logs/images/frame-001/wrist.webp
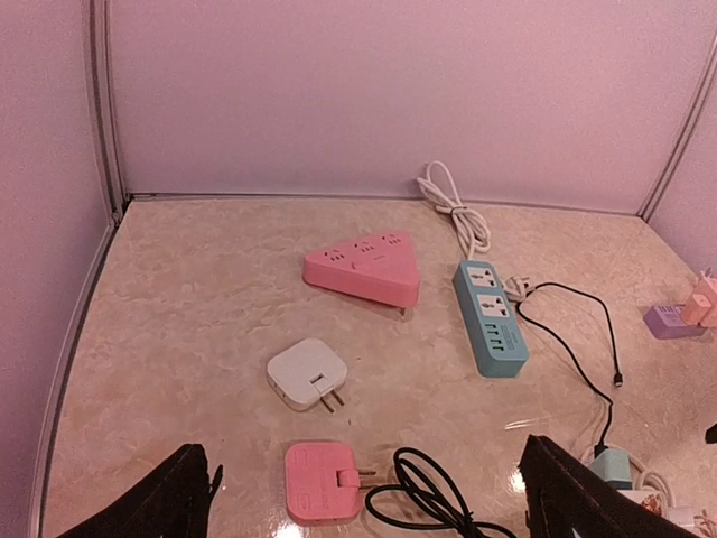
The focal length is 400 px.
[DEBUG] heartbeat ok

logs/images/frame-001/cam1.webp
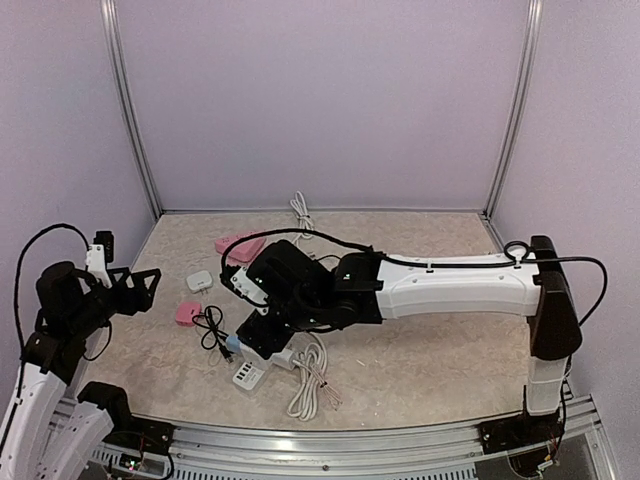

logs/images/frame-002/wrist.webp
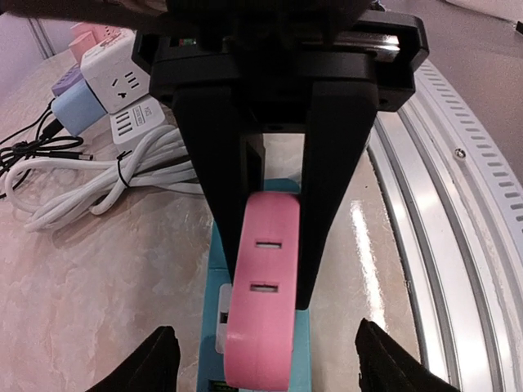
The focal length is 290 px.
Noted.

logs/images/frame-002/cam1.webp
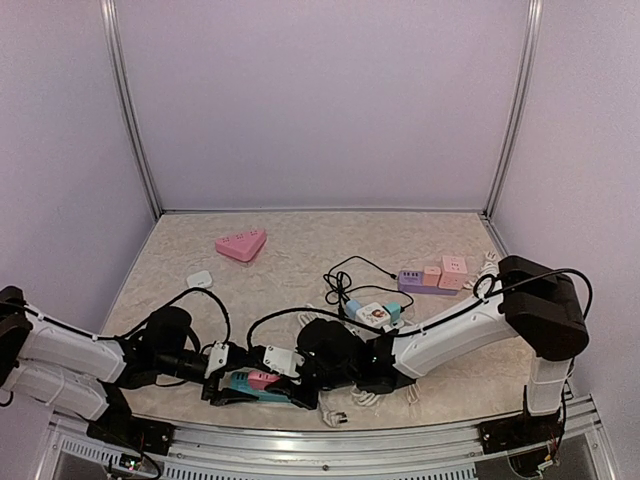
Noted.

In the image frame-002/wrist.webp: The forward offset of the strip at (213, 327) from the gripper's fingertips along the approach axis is eighteen millimetres.
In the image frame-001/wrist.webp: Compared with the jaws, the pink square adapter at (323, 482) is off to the left.
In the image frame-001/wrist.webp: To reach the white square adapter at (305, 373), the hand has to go left.
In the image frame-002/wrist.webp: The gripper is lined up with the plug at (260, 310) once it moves two millimetres to the left and thirty-two millimetres up.
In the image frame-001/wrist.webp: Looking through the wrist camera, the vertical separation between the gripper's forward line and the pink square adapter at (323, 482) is one hundred seventy-eight millimetres down.
